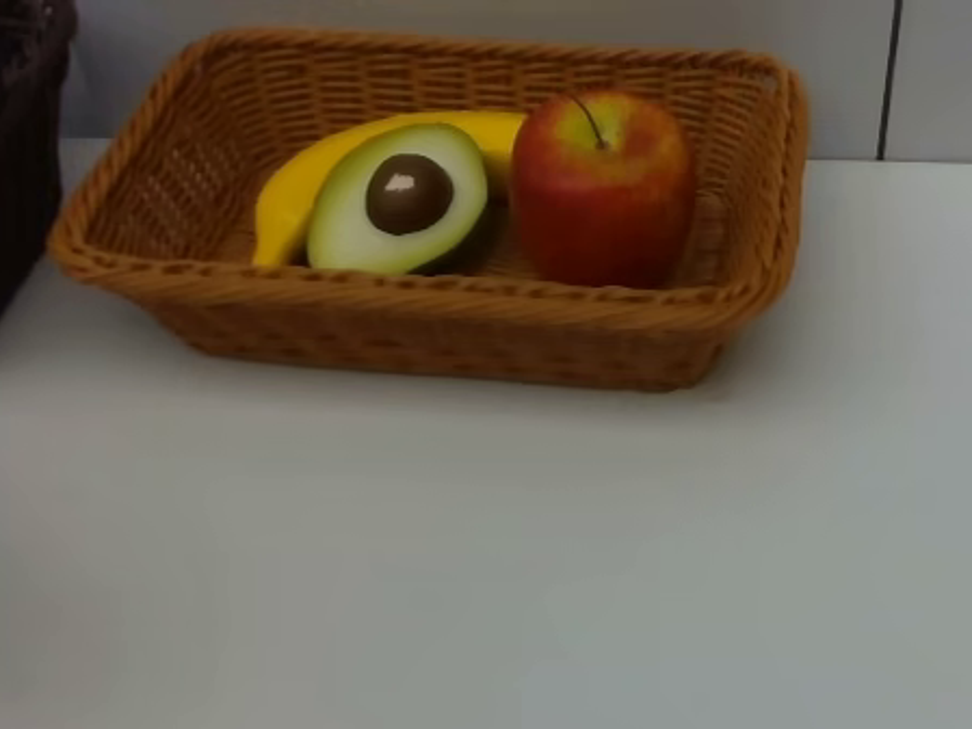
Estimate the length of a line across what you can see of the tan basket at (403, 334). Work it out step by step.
Actual size ≈ 30.0 cm
Edges: (76, 189), (800, 227)
Size in pixels = √((800 - 76)² + (227 - 189)²) = 725 px
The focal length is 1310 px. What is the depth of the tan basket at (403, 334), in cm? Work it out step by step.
Depth = focal length × actual size / size in pixels = 1310 × 30.0 / 725 = 54.2 cm
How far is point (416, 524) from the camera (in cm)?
51.9
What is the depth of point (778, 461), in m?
0.548
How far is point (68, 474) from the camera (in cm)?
53.2
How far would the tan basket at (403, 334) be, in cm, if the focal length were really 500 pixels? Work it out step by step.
Depth = focal length × actual size / size in pixels = 500 × 30.0 / 725 = 20.7 cm
